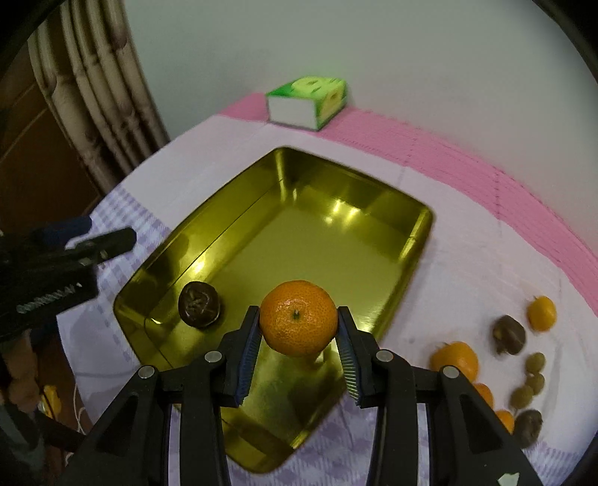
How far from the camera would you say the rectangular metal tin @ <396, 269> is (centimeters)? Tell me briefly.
Depth: 19.6 centimetres.
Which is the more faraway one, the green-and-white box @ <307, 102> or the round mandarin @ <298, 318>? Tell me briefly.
Probably the green-and-white box.
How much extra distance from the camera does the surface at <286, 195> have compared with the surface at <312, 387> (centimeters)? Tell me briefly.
Approximately 10.1 centimetres.
